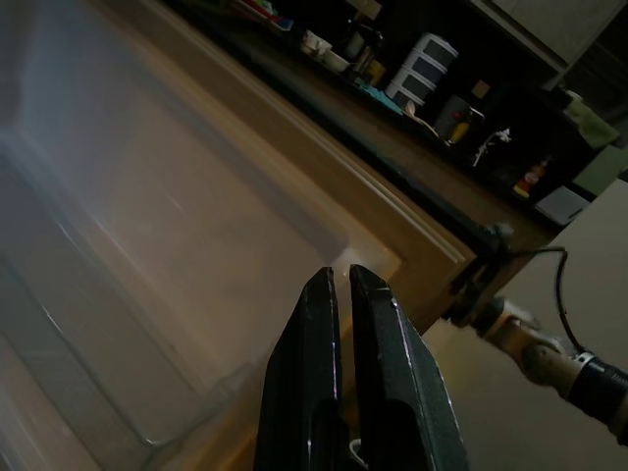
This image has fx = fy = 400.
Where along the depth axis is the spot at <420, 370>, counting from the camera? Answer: about 0.072 metres
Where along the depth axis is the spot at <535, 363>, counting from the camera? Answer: about 0.453 metres
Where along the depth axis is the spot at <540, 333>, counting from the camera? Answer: about 0.465 metres
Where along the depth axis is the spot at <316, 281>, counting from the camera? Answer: about 0.101 metres
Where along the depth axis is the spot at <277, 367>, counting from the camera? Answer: about 0.078 metres
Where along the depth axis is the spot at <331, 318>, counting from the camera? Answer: about 0.084 metres
